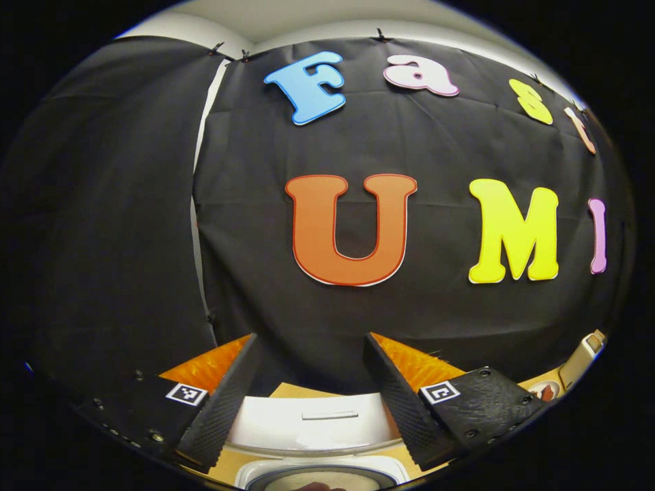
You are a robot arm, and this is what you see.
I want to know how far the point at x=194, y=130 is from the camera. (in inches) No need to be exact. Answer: 19 inches
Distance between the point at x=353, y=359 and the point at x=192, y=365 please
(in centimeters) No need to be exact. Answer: 51 centimeters
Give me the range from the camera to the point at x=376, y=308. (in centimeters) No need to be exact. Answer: 49 centimeters
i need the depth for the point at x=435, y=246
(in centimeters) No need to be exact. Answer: 46 centimeters
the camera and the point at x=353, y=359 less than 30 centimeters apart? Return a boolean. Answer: false
